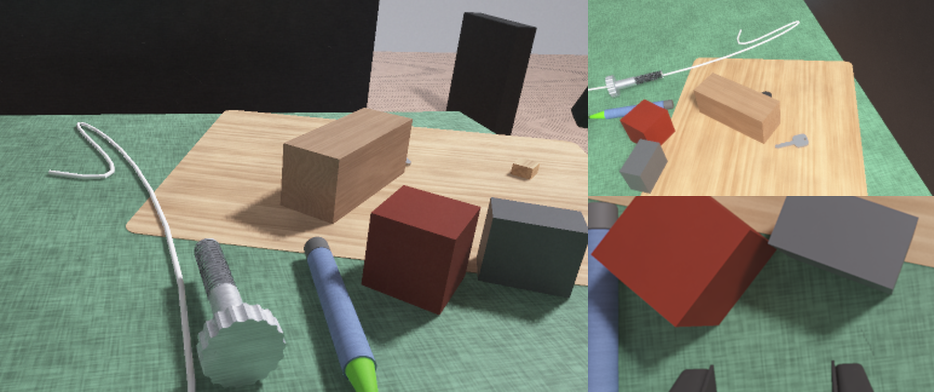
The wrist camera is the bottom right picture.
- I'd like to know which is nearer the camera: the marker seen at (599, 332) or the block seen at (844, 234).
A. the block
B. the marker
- A
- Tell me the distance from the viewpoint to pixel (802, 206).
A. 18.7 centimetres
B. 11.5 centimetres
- A
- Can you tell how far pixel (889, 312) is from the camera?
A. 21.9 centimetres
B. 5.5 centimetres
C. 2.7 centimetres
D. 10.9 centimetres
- A
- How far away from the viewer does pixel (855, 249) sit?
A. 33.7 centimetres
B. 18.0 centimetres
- B
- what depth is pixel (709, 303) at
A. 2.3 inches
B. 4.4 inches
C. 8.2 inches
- C
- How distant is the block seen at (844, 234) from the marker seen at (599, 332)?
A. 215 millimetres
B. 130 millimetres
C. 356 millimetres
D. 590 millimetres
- B
